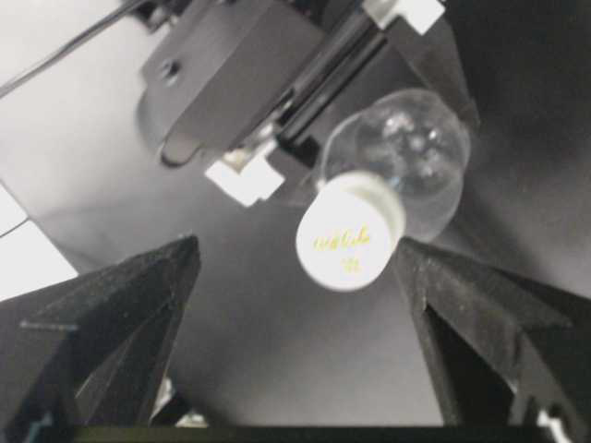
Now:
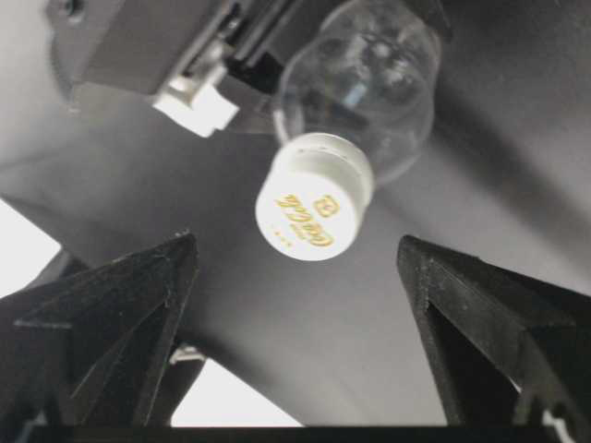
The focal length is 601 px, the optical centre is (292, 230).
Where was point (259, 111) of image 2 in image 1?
[302, 184]
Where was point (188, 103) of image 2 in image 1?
[238, 172]
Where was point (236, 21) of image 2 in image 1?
[290, 103]
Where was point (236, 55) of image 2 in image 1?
[285, 134]
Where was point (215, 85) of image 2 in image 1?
[265, 156]
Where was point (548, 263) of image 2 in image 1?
hidden
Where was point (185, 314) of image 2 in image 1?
[200, 382]
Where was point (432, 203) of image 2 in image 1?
hidden
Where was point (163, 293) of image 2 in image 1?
on the gripper
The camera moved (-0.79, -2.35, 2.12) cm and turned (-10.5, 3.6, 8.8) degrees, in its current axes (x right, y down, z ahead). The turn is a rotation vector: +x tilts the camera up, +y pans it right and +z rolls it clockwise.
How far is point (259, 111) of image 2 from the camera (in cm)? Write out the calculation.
Match in image 1: (302, 184)
Lens distortion: small
With the camera's turn undone = (302, 184) rotated by (10.5, -3.6, -8.8) degrees = (248, 73)
Parallax in y = 73 - 111 = -38 px
Pixels from centre = 73 - 230 = -157 px
Depth = (focal length * move down - pixels from centre * move ahead) / parallax = (601 * (-2.35) - (-157) * 2.12) / (-38) = (-1412.35 - (-332.84)) / (-38) = -1079.51 / (-38) = 28.4 cm
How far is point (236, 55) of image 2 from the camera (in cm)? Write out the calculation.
Match in image 1: (285, 134)
Lens distortion: small
With the camera's turn undone = (285, 134) rotated by (10.5, -3.6, -8.8) degrees = (222, 21)
Parallax in y = 21 - 55 = -34 px
Pixels from centre = 21 - 230 = -209 px
Depth = (focal length * move down - pixels from centre * move ahead) / parallax = (601 * (-2.35) - (-209) * 2.12) / (-34) = (-1412.35 - (-443.08)) / (-34) = -969.27 / (-34) = 28.5 cm
